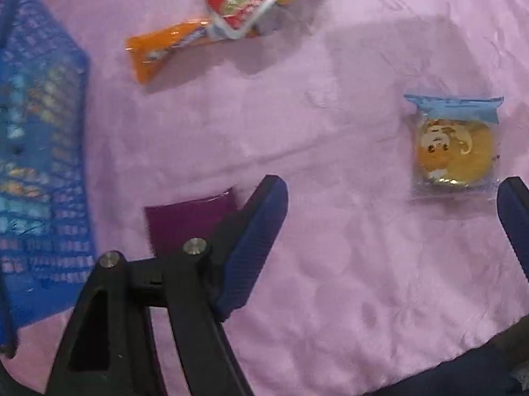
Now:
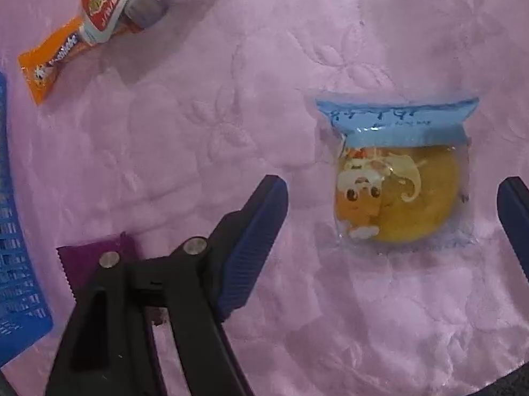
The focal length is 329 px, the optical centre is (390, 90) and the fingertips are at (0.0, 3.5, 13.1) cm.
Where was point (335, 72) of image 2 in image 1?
[411, 78]
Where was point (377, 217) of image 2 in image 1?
[446, 162]
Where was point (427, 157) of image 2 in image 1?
[475, 129]
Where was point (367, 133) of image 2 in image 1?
[442, 110]
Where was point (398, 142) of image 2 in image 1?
[460, 116]
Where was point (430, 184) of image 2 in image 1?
[476, 147]
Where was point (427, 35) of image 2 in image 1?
[469, 59]
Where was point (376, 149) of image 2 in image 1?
[447, 120]
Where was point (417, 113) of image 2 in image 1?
[469, 102]
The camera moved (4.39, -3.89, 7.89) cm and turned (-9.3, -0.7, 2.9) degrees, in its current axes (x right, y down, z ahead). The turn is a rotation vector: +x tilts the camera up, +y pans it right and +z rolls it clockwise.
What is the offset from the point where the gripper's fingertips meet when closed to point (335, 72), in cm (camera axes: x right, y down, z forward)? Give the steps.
Same point in image 1: (411, 78)
Lens distortion: small
With the camera's turn undone = (411, 78) rotated by (9.3, 0.7, -2.9) degrees = (413, 23)
Parallax in x = 413 - 335 = 78 px
Pixels from centre = 413 - 390 = 23 px
Depth = (focal length * move right - pixels from centre * move ahead) / parallax = (329 * 4.39 - 23 * 7.89) / 78 = (1444.31 - 181.47) / 78 = 1262.84 / 78 = 16.2 cm
Right of the camera = (x - centre x) * depth / focal length = (335 - 390) * 16.2 / 329 = -2.7 cm
Down from the camera = (y - centre y) * depth / focal length = (72 - 90) * 16.2 / 329 = -0.9 cm
Offset = (right, down, depth) - fingertips = (-2.7, -0.9, 16.2) - (0.0, 3.5, 13.1) = (-2.7, -4.4, 3.1) cm
Between the fingers? no
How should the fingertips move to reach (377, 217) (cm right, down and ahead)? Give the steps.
Same point in image 1: (446, 162)
Lens distortion: small
With the camera's turn undone = (446, 162) rotated by (9.3, 0.7, -2.9) degrees = (451, 105)
Parallax in y = 105 - 217 = -112 px
Pixels from centre = 105 - 90 = 15 px
Depth = (focal length * move down - pixels from centre * move ahead) / parallax = (329 * (-3.89) - 15 * 7.89) / (-112) = (-1279.81 - 118.35) / (-112) = -1398.16 / (-112) = 12.5 cm
Right of the camera ≈ -0.5 cm
Down from the camera ≈ 5.1 cm
Offset = (right, down, depth) - fingertips = (-0.5, 5.1, 12.5) - (0.0, 3.5, 13.1) = (-0.5, 1.6, -0.6) cm
Between the fingers? maybe
